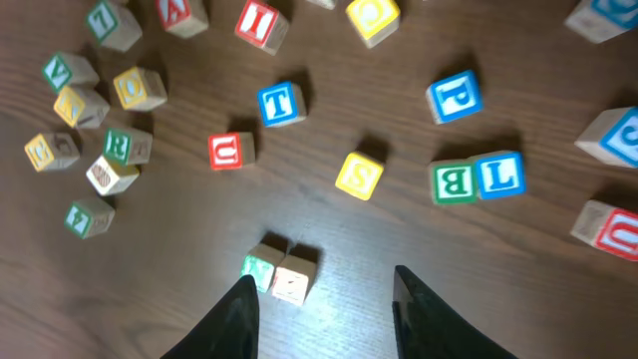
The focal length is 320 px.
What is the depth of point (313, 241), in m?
0.31
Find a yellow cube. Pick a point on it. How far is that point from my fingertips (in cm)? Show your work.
Where the fingertips would meet: pixel (315, 296), depth: about 9.5 cm
Yellow cube: pixel (357, 179), depth: about 26.0 cm
Ahead = object depth - fingertip depth = 26.0 - 9.5 = 16.5 cm
Right of the fingertips: about 3.3 cm
Down from the fingertips: about -3.3 cm
Distance = sqrt(ahead^2 + right^2 + down^2) = sqrt(16.5^2 + 3.3^2 + (-3.3)^2) = 17.1 cm
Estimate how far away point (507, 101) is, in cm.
25.2
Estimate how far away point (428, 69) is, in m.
0.26
